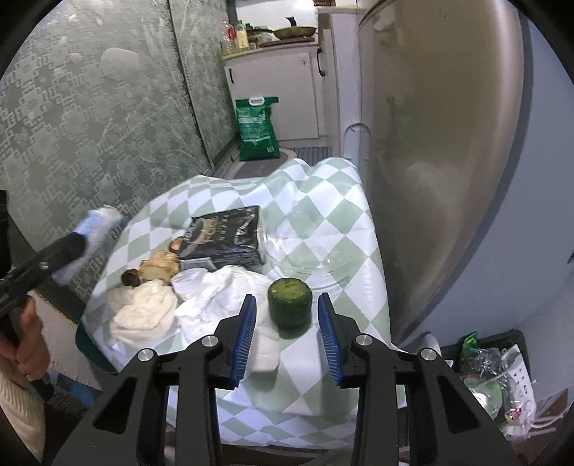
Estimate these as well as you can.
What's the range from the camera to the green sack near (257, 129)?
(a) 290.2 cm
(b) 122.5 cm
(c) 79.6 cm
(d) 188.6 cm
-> (b)
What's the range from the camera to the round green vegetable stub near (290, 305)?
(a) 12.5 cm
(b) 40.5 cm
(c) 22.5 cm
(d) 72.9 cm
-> (a)
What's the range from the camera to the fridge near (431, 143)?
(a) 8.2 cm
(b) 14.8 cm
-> (b)
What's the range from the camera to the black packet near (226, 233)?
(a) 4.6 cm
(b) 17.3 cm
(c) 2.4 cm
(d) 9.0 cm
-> (b)
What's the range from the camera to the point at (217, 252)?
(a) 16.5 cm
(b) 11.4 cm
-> (a)
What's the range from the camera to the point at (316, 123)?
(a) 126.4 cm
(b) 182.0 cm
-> (a)
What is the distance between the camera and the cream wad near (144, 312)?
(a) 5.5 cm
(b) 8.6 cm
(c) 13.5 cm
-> (c)
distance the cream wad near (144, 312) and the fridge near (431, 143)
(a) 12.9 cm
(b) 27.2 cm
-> (b)
